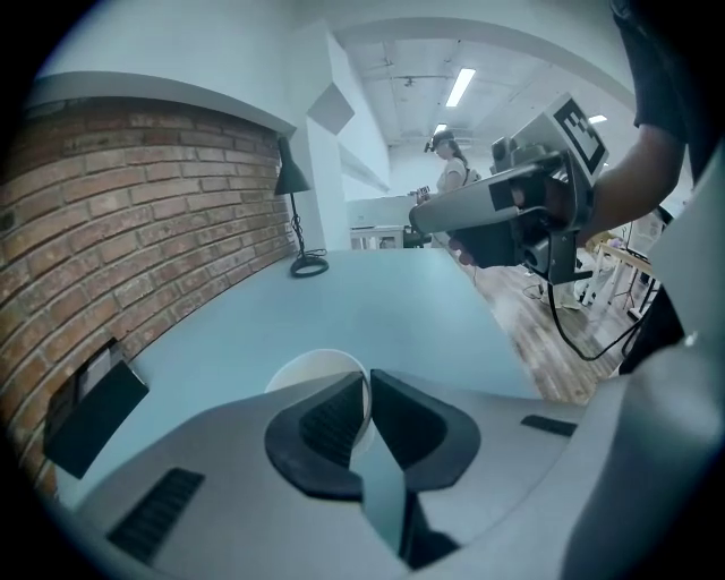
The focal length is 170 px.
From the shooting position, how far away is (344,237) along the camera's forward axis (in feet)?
3.818

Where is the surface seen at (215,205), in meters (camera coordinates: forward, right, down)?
(0.460, -0.526, -0.290)

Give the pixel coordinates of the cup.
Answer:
(318, 372)

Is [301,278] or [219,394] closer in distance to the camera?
[219,394]

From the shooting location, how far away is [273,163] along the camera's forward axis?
702mm

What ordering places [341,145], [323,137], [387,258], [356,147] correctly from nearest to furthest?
[387,258] < [323,137] < [341,145] < [356,147]

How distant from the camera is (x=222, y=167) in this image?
17.67 inches

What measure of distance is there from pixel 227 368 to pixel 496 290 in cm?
235.8

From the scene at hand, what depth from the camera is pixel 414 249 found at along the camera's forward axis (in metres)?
0.762

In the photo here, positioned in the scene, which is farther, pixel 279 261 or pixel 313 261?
pixel 279 261

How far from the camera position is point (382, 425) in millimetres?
87

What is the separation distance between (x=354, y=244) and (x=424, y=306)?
4.609 feet

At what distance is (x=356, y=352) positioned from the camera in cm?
25.9

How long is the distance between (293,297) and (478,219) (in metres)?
0.445

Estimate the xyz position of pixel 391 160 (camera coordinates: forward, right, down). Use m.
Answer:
(4.328, 0.803, -3.737)

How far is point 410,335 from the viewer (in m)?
0.280

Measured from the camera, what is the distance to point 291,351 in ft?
0.884

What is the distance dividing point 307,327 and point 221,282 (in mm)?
453
